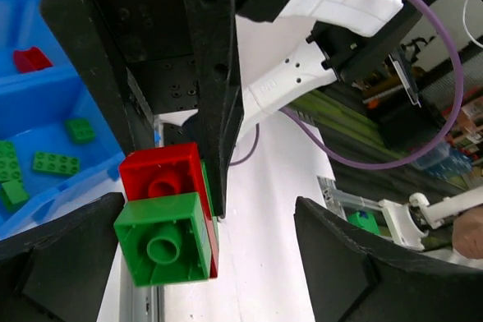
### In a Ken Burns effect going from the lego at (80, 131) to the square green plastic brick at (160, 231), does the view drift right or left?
right

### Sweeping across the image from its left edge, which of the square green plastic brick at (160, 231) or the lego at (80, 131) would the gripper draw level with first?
the lego

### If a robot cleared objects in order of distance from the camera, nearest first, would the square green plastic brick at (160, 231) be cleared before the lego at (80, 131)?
yes

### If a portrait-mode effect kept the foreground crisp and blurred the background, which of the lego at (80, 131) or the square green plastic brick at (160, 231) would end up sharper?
the square green plastic brick

